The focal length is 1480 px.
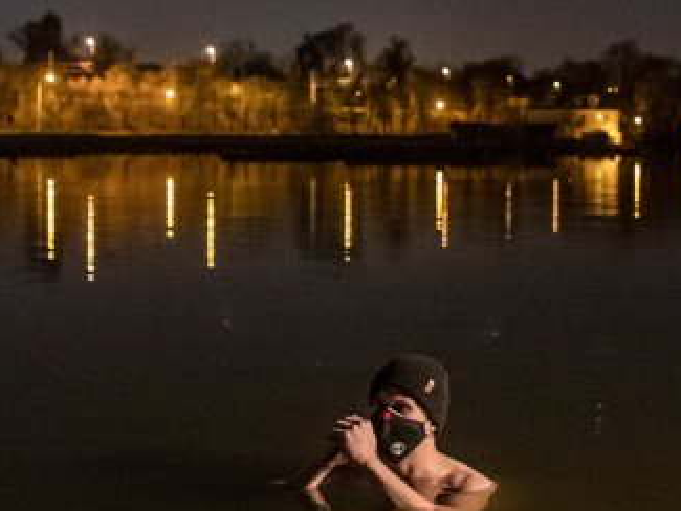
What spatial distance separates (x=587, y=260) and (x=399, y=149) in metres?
53.5

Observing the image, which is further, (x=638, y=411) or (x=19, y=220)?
(x=19, y=220)

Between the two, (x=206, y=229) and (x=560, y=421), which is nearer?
(x=560, y=421)

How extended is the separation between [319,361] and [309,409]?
1.85 metres

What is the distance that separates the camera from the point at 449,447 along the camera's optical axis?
9188 millimetres

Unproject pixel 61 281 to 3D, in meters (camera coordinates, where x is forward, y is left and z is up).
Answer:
(17.12, 3.23, -0.30)

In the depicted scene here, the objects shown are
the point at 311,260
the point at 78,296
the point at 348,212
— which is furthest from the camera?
the point at 348,212

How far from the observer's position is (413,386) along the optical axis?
767cm

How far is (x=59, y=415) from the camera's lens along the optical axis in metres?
9.96

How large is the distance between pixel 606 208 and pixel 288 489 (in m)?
25.2

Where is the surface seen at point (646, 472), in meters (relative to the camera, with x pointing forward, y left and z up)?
(8.71, -1.76, -1.24)

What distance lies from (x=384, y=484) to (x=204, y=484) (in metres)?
1.15

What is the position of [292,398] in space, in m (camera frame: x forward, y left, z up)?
(10.66, 0.35, -1.02)

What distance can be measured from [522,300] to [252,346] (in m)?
4.29

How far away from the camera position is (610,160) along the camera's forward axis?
244 ft

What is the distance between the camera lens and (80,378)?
11.3 m

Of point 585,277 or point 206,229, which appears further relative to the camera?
point 206,229

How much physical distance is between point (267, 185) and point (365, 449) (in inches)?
1298

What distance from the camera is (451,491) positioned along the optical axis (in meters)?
8.10

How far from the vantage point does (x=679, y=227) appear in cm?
2681

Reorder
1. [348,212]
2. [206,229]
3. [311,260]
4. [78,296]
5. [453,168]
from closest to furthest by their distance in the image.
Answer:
[78,296]
[311,260]
[206,229]
[348,212]
[453,168]

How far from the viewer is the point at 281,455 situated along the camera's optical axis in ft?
29.6

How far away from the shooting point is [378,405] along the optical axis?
26.0 feet
